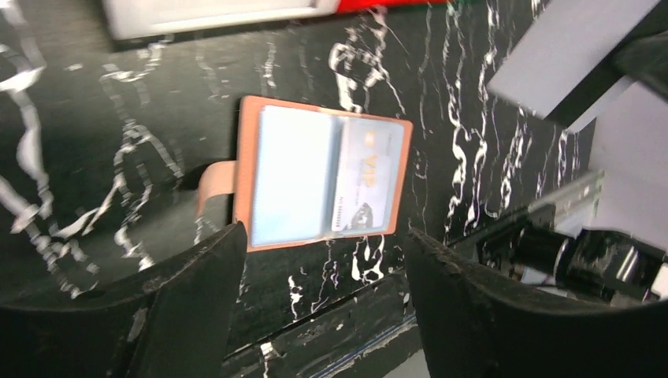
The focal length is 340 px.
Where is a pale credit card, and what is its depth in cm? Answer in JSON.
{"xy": [372, 137], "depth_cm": 27.2}
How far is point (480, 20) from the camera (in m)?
0.335
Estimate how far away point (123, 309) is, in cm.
6.3
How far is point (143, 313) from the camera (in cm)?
7.0
